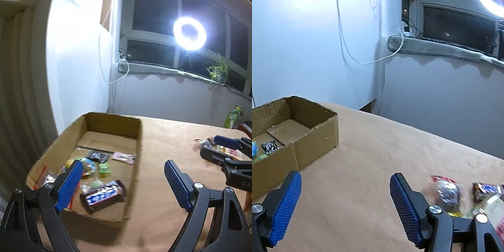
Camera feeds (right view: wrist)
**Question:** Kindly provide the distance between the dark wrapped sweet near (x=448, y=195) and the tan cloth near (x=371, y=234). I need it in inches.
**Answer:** Just about 4.6 in.

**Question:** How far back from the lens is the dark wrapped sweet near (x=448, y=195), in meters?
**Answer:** The dark wrapped sweet near (x=448, y=195) sits about 0.213 m away.

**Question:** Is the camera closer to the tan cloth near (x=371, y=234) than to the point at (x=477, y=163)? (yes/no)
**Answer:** yes

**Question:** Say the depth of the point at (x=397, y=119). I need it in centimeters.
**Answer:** Roughly 89.0 cm from the viewpoint.

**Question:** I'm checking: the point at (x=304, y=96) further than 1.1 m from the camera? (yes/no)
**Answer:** no

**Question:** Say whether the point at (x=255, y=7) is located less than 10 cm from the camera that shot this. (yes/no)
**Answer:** no

